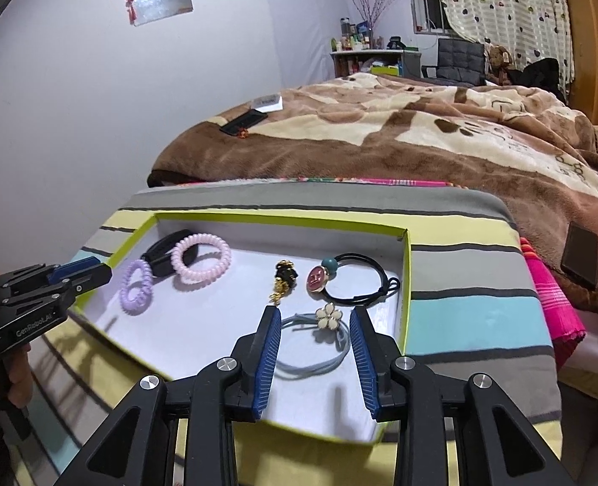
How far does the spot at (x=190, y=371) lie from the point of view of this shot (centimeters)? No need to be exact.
Around 16 cm.
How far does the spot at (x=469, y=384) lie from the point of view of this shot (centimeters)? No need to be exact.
Around 6 cm.
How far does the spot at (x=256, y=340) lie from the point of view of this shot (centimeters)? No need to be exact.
Around 9 cm.
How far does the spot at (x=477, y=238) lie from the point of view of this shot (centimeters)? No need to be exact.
Around 20 cm.
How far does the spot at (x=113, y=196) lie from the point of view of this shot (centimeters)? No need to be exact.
Around 120 cm.
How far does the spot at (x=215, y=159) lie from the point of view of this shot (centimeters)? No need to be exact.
Around 64 cm.
